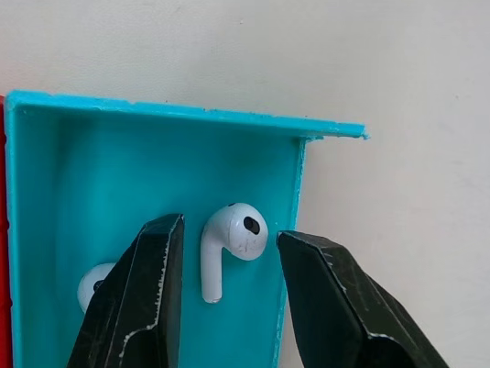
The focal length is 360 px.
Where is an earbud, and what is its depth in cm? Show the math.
Pixel: (230, 236)
Opposite edges: (201, 273), (258, 211)
Size in pixels = √((258 − 201)² + (273 − 211)²) = 84 px
True size ≈ 2.4 cm
Depth = focal length × true size ÷ size in pixels = 360 × 2.4 ÷ 84 = 10.3 cm
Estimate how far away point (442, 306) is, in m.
0.131
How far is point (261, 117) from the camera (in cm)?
7.2
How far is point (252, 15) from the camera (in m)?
0.099
